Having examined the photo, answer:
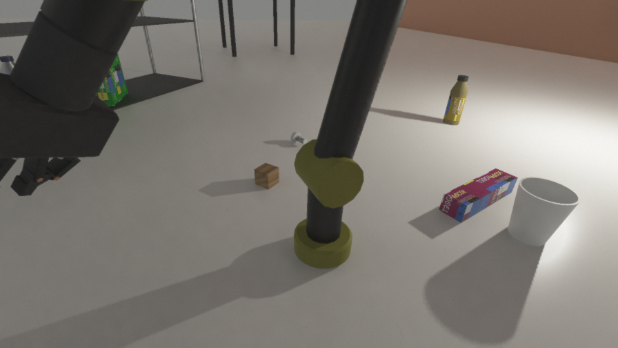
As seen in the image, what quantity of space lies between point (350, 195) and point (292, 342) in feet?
0.619

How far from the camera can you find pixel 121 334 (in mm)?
359

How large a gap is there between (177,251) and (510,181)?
62.9 centimetres

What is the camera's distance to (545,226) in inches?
19.12

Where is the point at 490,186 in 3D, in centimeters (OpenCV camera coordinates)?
(35.2, 2.5, 59.9)

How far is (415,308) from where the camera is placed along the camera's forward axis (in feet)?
1.319

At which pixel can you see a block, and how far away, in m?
(267, 175), 0.618 m

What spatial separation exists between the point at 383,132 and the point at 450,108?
9.67 inches

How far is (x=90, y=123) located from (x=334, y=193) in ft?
0.869

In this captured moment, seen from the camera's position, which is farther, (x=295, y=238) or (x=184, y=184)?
(x=184, y=184)

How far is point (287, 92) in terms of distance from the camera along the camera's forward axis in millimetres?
1255

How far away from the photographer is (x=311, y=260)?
0.447 meters

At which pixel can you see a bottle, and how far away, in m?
(456, 101), 0.958 m

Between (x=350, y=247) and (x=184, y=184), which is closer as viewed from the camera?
(x=350, y=247)

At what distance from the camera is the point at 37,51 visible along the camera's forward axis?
219mm

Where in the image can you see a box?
[477,195]

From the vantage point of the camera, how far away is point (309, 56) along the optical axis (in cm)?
201.5

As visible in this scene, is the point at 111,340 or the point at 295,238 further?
the point at 295,238

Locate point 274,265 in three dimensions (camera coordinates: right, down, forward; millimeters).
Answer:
(-50, 135, 457)

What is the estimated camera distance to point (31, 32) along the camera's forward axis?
22.1cm

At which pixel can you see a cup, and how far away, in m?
(538, 212), 0.479 m
